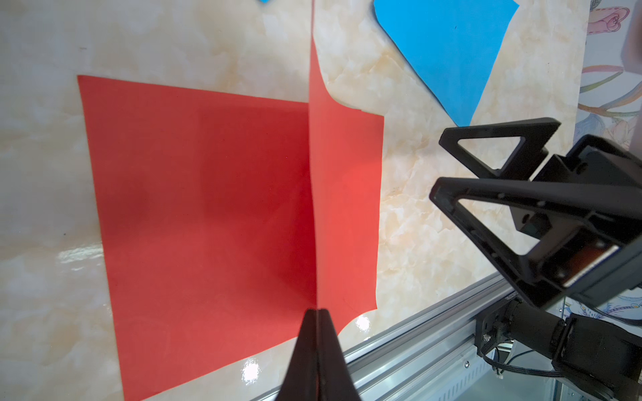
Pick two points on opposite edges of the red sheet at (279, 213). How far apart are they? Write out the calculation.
Real span ≈ 21.3 cm
Endpoints: (102, 239), (378, 199)
Span in pixels = √((378 − 102)² + (239 − 199)²) = 279 px
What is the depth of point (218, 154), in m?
0.156
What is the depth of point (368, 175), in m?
0.222
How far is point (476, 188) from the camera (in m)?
0.122
